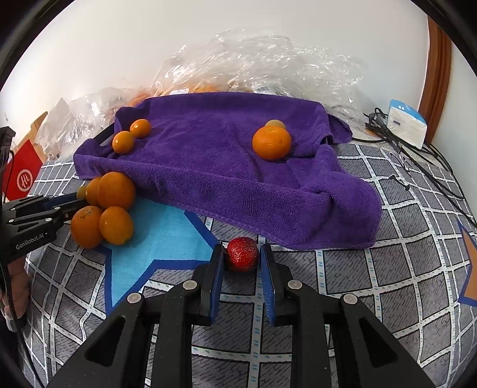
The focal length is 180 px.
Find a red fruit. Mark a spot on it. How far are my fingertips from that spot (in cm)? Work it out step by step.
Where the fingertips would meet: pixel (243, 253), depth ≈ 12.9 cm
Red fruit: pixel (241, 250), depth ≈ 11.1 cm
Forward = object depth − fingertip depth = 11.1 − 12.9 = -1.8 cm
Right of the fingertips ≈ -0.1 cm
Down from the fingertips ≈ -0.7 cm
Straight-line distance = √(forward² + right² + down²) = √((-1.8)² + (-0.1)² + (-0.7)²) = 1.9 cm
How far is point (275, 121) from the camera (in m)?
0.20
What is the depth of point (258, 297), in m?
0.10
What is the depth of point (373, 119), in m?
0.28
